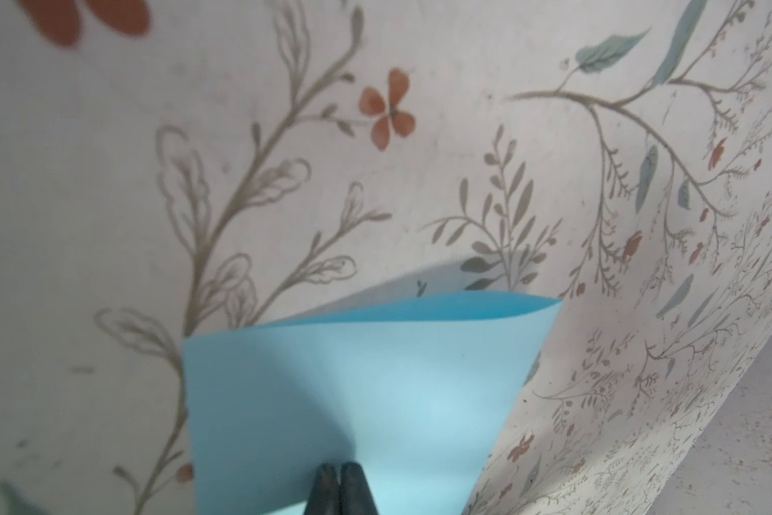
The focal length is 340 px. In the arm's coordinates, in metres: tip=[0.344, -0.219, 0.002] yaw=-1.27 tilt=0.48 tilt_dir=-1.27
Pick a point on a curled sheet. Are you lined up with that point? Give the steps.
Curled sheet: pixel (359, 376)
Where the gripper would land: (333, 473)
Offset right in the picture ≈ 0.005 m
Offset up in the picture ≈ 0.034 m
Picture right, in the arm's axes = (cos(yaw), sin(yaw)) = (cos(-1.27), sin(-1.27)) = (0.296, -0.955)
Picture up, in the arm's axes = (-sin(yaw), cos(yaw)) = (0.955, 0.296)
Move = offset right × picture right + offset up × picture up = 0.005 × (0.296, -0.955) + 0.034 × (0.955, 0.296) = (0.034, 0.005) m
New position = tip + move = (0.344, -0.219) + (0.034, 0.005) = (0.378, -0.214) m
Distance to move = √(0.034² + 0.005²) = 0.034 m
Lined up (within 0.02 m)? 0.034 ≥ 0.02, so no
